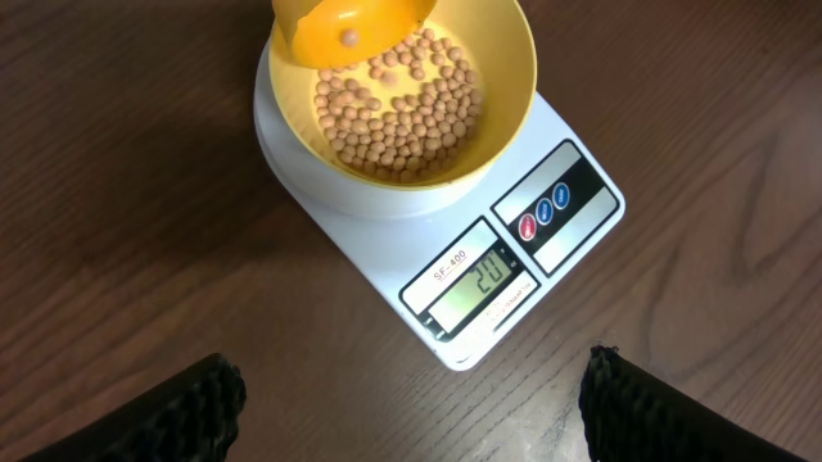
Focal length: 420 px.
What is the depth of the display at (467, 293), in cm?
24.5
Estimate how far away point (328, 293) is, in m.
0.251
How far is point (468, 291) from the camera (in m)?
0.240
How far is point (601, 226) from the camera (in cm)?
25.7
